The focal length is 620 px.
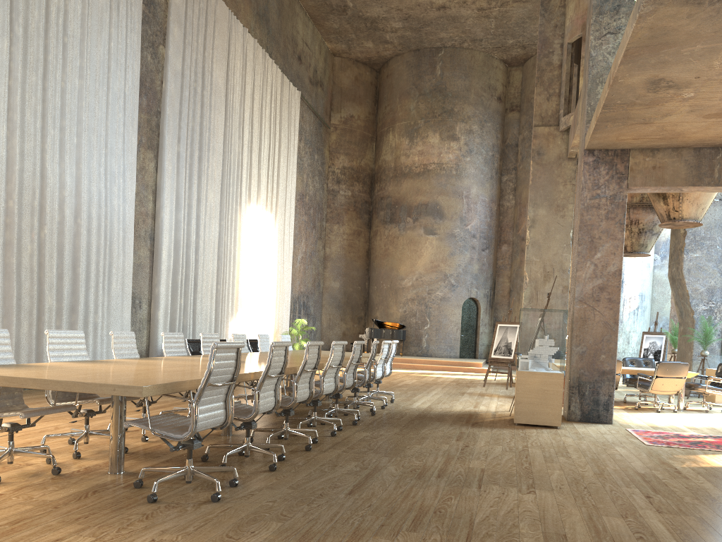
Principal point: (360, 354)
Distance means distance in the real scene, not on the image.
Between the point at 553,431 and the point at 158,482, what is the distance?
537 centimetres

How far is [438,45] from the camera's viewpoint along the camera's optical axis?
73.2ft

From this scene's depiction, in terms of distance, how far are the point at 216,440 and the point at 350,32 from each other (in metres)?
19.8

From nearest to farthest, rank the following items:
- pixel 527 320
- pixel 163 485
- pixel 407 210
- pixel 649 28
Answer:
pixel 163 485 < pixel 649 28 < pixel 407 210 < pixel 527 320

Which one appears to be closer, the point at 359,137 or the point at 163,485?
the point at 163,485

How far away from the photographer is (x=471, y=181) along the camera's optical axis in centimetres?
2273

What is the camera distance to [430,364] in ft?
67.6

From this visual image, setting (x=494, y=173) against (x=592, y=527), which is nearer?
(x=592, y=527)

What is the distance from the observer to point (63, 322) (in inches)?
388

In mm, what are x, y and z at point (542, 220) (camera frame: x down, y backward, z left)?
(-3370, -15561, -4560)

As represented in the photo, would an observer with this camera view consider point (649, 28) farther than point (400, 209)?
No

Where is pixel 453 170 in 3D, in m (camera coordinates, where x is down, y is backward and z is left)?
(-6.71, -22.55, -3.35)

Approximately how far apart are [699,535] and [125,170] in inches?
423

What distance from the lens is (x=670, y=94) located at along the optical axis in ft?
21.9

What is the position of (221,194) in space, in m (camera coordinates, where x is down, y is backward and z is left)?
(-3.88, -15.00, 3.37)

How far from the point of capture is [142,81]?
11881 millimetres

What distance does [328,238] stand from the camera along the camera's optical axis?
2388 centimetres

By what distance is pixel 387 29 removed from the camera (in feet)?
69.9

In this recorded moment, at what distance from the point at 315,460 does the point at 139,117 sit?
9290 mm

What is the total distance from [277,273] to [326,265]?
537cm

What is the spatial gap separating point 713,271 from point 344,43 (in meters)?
15.2

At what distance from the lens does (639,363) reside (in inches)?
495

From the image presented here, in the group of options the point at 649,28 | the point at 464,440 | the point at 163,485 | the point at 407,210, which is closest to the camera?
the point at 163,485
